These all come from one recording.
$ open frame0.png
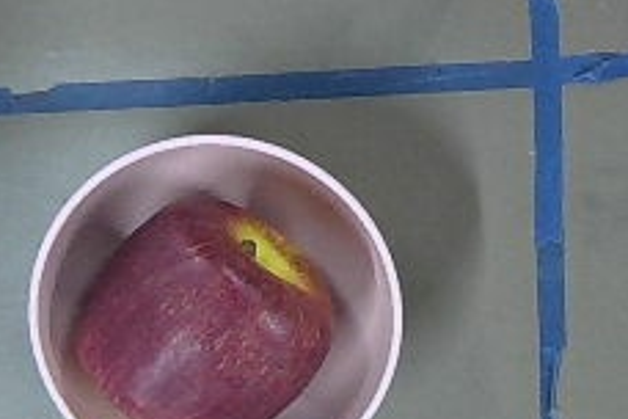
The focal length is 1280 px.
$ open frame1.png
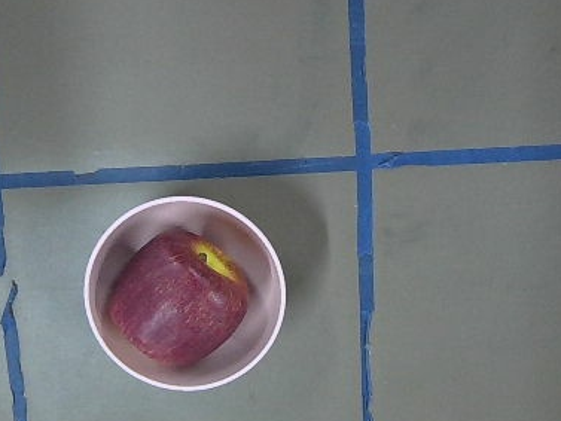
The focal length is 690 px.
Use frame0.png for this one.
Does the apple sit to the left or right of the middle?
left
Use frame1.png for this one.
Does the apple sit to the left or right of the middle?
left
